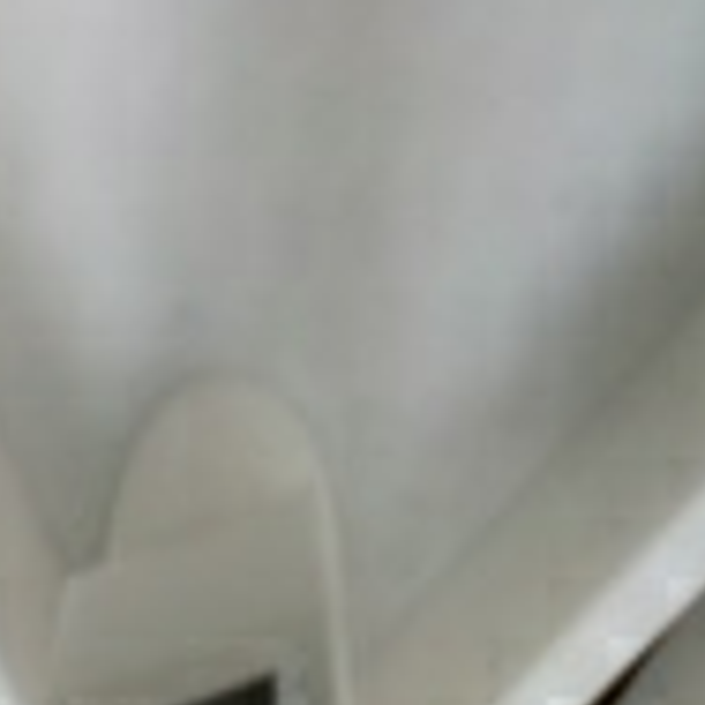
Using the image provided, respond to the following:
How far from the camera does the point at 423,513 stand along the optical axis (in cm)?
16.7

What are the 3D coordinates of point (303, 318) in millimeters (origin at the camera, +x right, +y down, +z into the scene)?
(-7, -3, 162)

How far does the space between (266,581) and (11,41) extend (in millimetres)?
57

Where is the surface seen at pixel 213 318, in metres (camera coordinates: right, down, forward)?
(-0.019, -0.003, 0.161)

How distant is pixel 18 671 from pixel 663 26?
95mm

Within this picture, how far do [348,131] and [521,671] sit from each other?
4.6cm

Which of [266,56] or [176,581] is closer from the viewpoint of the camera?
[176,581]

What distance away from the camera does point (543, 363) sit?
0.17m

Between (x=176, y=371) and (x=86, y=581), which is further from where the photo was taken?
(x=176, y=371)

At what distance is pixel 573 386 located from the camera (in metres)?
0.17

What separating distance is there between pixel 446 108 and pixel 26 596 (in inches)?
2.59

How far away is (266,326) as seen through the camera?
16.2cm

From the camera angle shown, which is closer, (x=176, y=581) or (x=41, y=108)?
(x=176, y=581)

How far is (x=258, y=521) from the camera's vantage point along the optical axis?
0.435 ft

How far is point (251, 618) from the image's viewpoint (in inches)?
4.72

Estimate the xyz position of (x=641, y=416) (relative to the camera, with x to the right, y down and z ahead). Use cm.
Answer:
(3.8, 0.5, 15.9)

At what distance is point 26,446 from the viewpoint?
0.16 m

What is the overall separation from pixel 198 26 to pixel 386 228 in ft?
0.10

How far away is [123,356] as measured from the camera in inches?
6.34

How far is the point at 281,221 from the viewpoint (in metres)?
0.16

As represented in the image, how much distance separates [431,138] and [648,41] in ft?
0.10
